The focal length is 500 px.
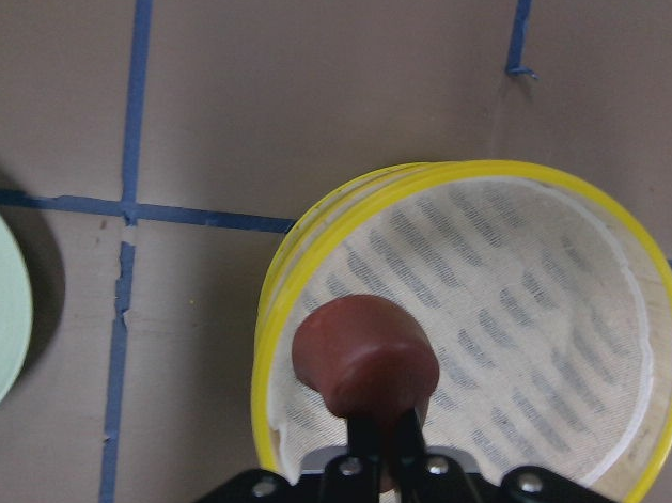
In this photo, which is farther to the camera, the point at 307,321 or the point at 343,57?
the point at 343,57

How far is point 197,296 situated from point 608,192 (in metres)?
0.305

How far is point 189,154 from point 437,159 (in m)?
0.167

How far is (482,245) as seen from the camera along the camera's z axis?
10.39 inches

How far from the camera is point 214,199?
1.084ft

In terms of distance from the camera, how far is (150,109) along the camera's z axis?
318 mm

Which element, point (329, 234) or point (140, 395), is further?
point (140, 395)

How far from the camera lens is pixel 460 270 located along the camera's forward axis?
26.5 centimetres

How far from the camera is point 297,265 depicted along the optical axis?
226mm

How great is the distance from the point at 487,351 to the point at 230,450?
200 mm

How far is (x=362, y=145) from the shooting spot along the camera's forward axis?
337 mm

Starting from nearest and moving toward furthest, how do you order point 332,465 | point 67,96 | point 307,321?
point 332,465, point 307,321, point 67,96

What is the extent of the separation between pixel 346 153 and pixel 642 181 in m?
0.222

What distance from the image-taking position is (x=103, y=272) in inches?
12.90

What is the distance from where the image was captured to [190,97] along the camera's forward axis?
1.048ft

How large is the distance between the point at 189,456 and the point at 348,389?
10.15 inches

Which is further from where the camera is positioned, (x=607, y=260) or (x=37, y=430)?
(x=37, y=430)

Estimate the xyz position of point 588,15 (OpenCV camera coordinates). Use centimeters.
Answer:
(17.5, -16.4, 34.2)

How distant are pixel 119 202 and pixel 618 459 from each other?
0.339 metres

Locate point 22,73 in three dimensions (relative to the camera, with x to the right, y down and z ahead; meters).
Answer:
(-0.193, -0.110, 0.306)

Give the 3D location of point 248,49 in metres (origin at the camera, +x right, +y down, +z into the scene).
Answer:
(-0.056, -0.130, 0.320)

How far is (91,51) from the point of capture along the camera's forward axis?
309 mm

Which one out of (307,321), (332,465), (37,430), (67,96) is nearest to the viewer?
(332,465)
